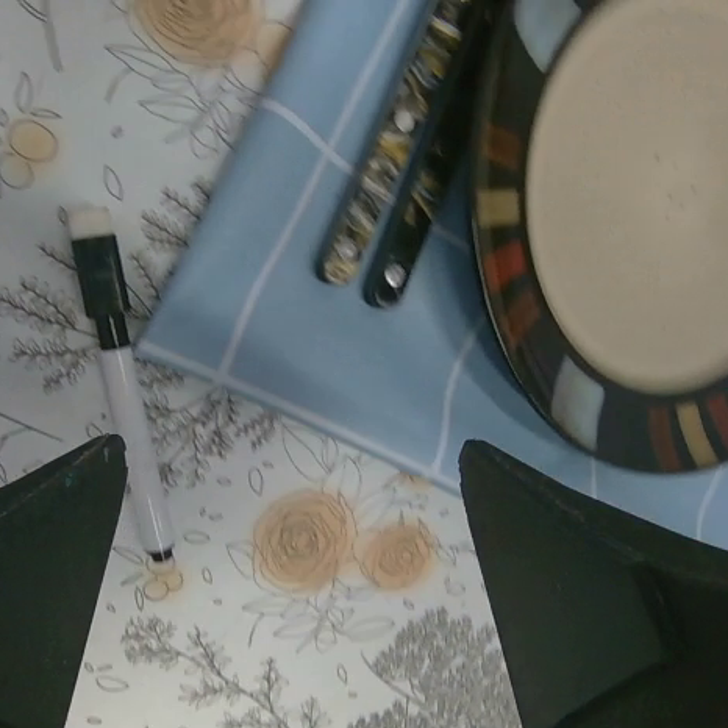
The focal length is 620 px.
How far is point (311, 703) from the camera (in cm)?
23.5
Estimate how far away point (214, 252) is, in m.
0.19
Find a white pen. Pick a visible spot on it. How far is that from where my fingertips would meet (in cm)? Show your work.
Where the fingertips would meet: at (291, 454), depth ≈ 14.9 cm
White pen: at (96, 246), depth ≈ 17.4 cm
Ahead = object depth - fingertip depth = 17.4 - 14.9 = 2.5 cm
Right of the fingertips ≈ -5.6 cm
Down from the fingertips ≈ -5.6 cm
Distance = √(ahead² + right² + down²) = √(2.5² + (-5.6)² + (-5.6)²) = 8.3 cm
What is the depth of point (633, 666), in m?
0.07
